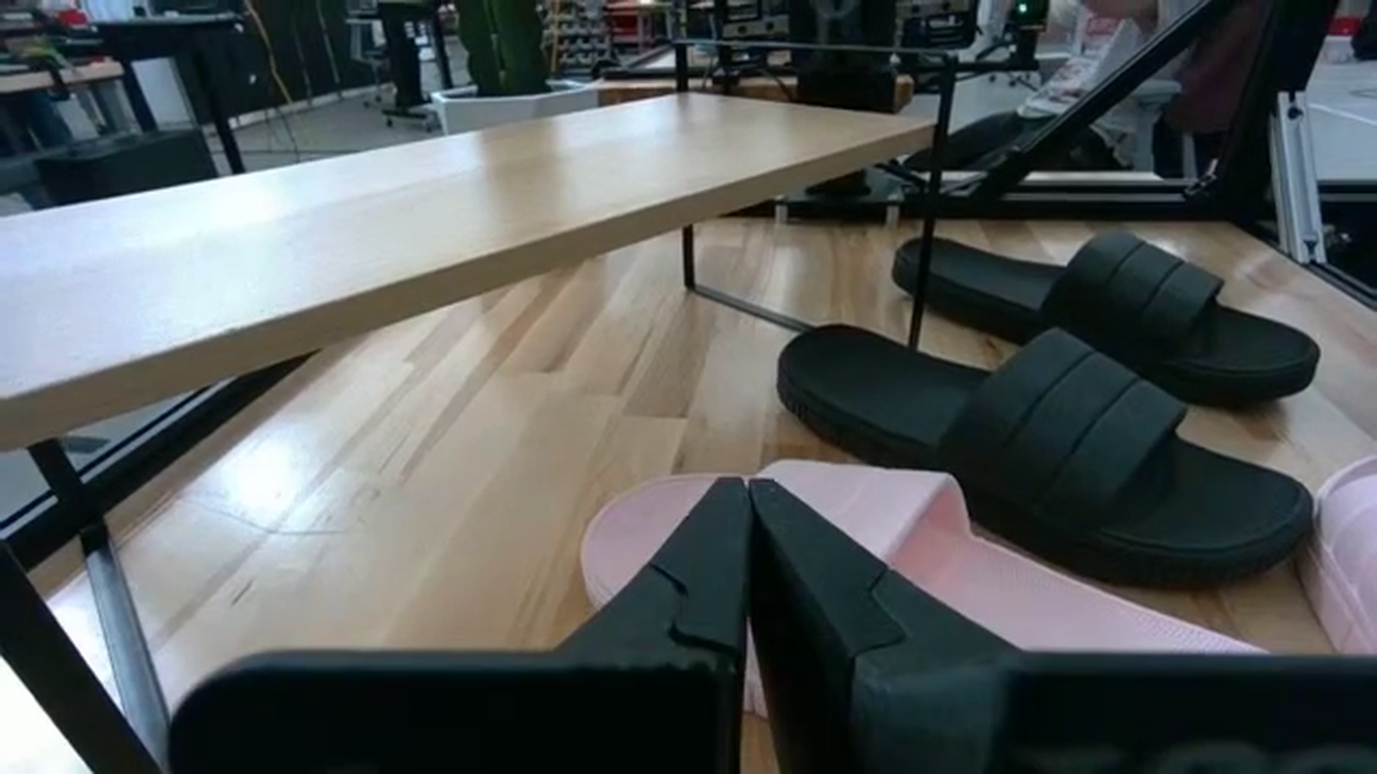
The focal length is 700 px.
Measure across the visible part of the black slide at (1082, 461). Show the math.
Physical size ≈ 23.3 cm
Edge pixels: (834, 325), (1271, 565)
Apparent size = √((1271 - 834)² + (565 - 325)²) = 499 px
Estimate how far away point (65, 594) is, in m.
0.295
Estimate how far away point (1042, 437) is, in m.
0.289
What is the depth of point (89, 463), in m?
0.352
